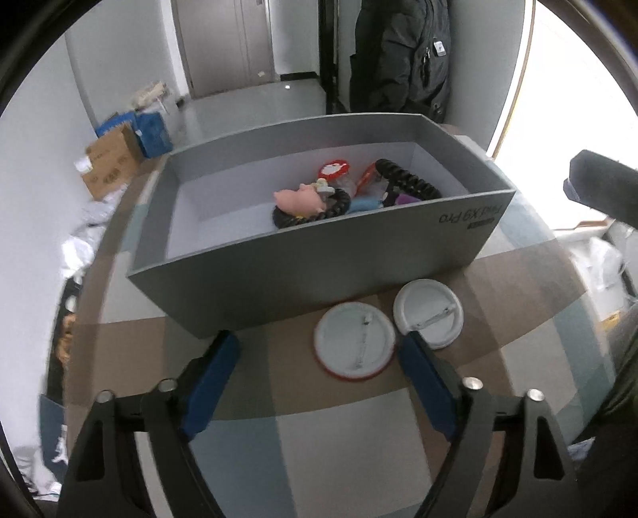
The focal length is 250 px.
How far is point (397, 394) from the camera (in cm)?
10.4
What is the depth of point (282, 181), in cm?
16.6
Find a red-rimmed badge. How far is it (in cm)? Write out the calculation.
Position in the image: (354, 339)
Opposite edges: (322, 316), (386, 366)
Apparent size = √((386 − 322)² + (366 − 316)²) = 81 px
Real size ≈ 4.1 cm
Depth = focal length × real size / apparent size = 250 × 4.1 / 81 = 12.7 cm
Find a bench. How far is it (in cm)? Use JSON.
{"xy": [351, 446], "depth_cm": 9.1}
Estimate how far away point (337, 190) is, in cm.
16.2
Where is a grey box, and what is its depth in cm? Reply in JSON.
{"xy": [319, 274], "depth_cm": 10.3}
